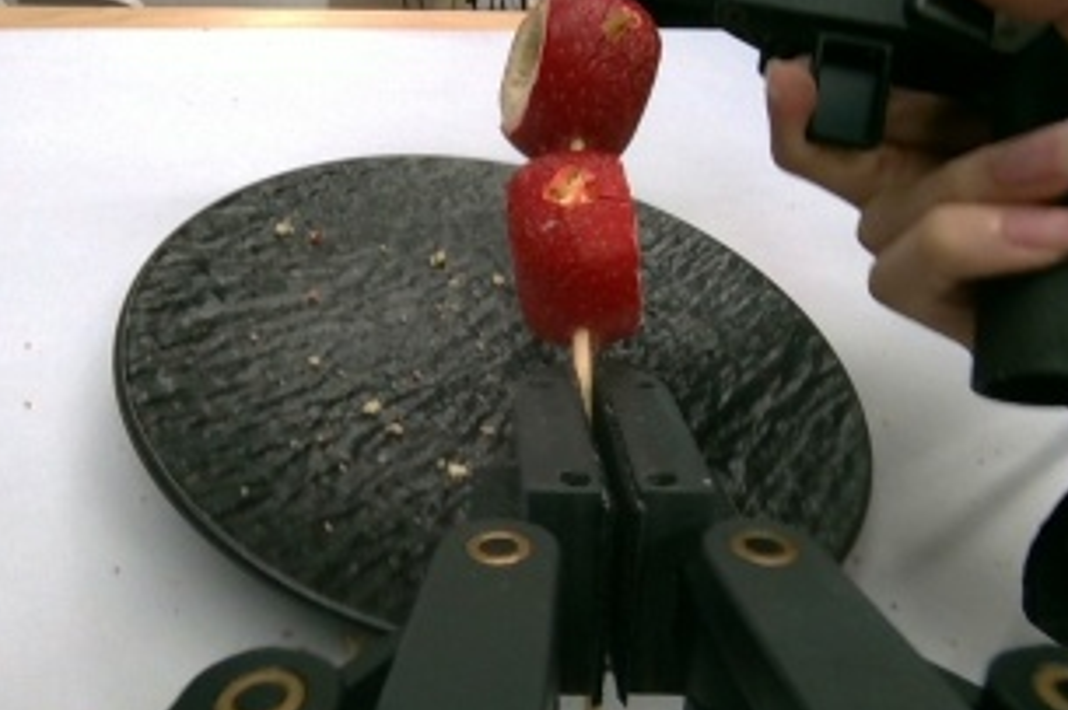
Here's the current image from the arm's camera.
What's the actual width across the red fruit slice at (572, 218)?
Answer: around 0.7 inches
Which one is more distant from the lens: the red fruit slice at (572, 218) or the black plate?
Answer: the black plate
Find the distance between the red fruit slice at (572, 218) and the black plate at (327, 344).
Answer: around 5.1 inches
